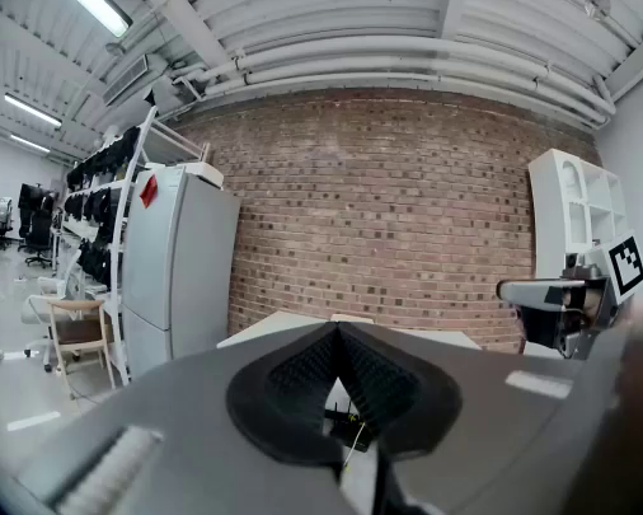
The depth of pixel 486,280 is 1018mm.
In this image, the depth of pixel 306,288 is roughly 1308mm.
The segment joining pixel 406,103 and pixel 486,280 has a length of 1462mm.
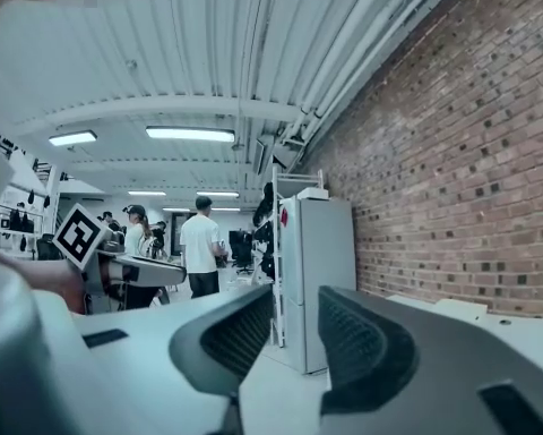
The depth of pixel 229,213 is 4762mm.
In this image, the depth of pixel 332,197 is roughly 1925mm.
The segment joining pixel 433,138 and pixel 269,162 has a length of 2676mm.
